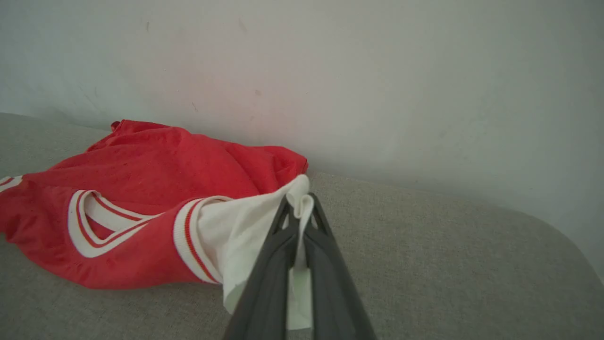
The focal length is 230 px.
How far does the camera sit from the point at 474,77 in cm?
25.9

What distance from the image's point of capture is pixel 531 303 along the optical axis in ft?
0.64

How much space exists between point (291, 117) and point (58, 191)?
0.29 m

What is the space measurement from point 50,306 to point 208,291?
0.13 m

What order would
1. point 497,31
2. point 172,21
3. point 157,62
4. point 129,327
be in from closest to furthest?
point 129,327 < point 497,31 < point 172,21 < point 157,62

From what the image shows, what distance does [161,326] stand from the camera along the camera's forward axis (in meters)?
0.17

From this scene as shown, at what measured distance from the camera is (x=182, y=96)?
39.5cm

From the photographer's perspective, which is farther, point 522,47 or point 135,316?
point 522,47

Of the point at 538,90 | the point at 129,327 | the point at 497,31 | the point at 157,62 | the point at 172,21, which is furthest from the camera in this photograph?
the point at 157,62

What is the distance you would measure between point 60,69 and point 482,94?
0.69 m

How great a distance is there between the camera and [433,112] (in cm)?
30.6

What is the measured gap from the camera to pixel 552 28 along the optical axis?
0.20 m

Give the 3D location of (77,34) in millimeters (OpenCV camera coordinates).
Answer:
(-347, -210, 345)

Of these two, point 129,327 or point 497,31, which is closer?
point 129,327

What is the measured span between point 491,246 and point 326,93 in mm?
260

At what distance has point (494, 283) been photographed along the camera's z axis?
205 millimetres

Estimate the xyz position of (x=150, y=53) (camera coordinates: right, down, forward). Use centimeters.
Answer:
(-22.4, -17.3, 34.3)

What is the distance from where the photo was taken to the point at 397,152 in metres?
0.37

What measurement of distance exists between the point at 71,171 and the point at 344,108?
346mm

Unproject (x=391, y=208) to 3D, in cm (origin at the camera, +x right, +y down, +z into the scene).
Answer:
(10.2, 4.4, 25.8)

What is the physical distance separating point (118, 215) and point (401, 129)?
35.6 cm

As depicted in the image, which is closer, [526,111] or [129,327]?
[129,327]

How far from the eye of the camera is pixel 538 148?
30.7cm
